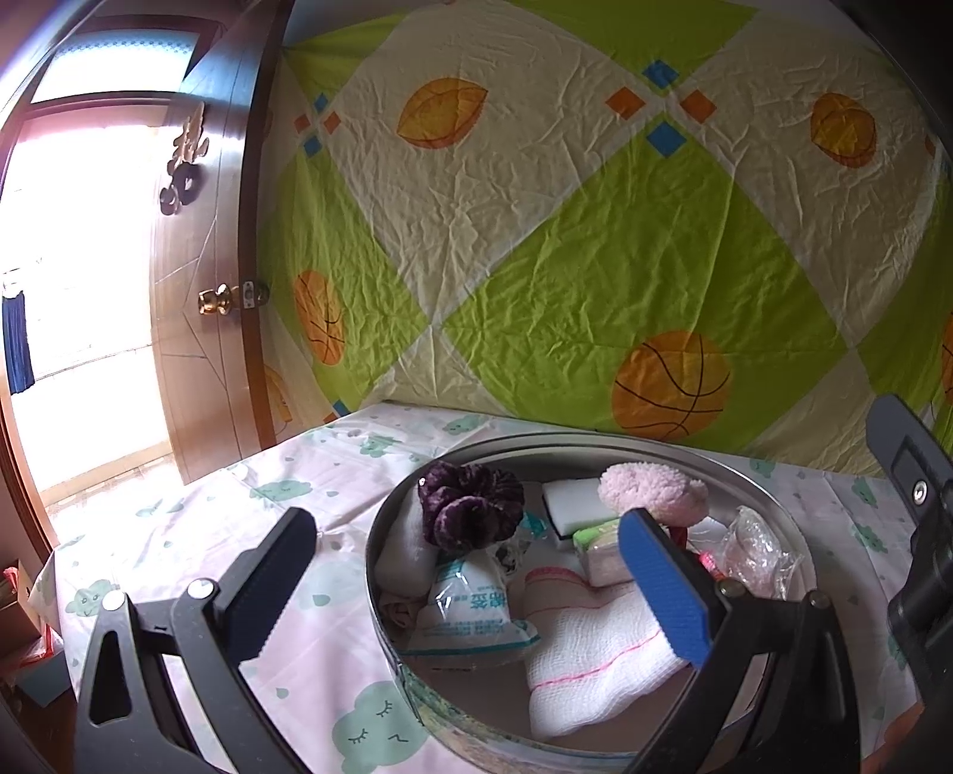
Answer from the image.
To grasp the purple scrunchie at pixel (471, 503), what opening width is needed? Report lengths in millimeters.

approximately 53 mm

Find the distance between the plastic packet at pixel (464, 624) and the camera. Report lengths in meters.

approximately 0.145 m

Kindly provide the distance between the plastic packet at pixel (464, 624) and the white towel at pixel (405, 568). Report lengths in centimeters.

approximately 4.3 cm

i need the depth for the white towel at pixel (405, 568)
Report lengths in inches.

approximately 6.7 in

